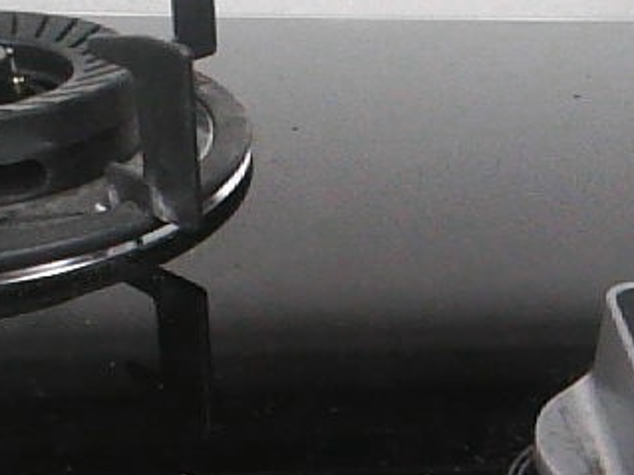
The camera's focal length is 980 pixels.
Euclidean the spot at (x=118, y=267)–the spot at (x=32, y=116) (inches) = 2.0
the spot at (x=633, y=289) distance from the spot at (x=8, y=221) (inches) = 7.1
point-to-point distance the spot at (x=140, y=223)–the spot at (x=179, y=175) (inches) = 0.8
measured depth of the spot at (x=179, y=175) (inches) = 10.7
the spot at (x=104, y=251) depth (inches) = 11.0
